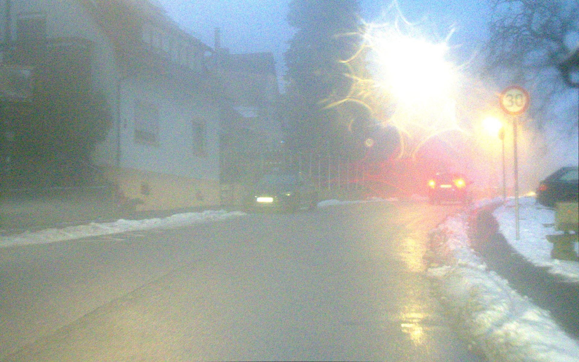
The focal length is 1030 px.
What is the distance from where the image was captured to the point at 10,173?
24.7 metres

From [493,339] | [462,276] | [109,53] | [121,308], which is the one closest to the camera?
[493,339]

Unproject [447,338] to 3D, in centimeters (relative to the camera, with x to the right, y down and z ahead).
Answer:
(143, 143, 926)

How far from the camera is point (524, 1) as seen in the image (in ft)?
98.3

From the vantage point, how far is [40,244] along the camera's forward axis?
19137 mm

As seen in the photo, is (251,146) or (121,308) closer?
(121,308)

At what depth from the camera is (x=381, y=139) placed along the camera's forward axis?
207ft

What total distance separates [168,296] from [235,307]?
1188 mm

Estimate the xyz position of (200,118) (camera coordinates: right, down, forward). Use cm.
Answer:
(-321, -215, 3808)

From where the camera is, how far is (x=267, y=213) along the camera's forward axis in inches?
1371

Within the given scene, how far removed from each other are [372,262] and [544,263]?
265 centimetres

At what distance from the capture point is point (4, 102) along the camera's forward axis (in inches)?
829

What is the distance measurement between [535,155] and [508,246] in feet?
5.92

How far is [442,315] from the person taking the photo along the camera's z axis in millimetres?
10574

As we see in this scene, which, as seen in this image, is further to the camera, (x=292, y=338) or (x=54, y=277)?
(x=54, y=277)

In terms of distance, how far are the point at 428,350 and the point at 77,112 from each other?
18855 millimetres

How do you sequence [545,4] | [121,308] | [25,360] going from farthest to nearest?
[545,4], [121,308], [25,360]

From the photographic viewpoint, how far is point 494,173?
1945cm

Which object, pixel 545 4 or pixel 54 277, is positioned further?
pixel 545 4

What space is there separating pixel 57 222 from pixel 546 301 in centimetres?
1507

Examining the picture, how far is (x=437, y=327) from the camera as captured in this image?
32.4 ft

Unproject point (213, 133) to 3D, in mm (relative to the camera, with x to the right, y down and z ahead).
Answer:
(-2841, -1683, 39697)

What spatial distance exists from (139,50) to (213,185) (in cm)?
852
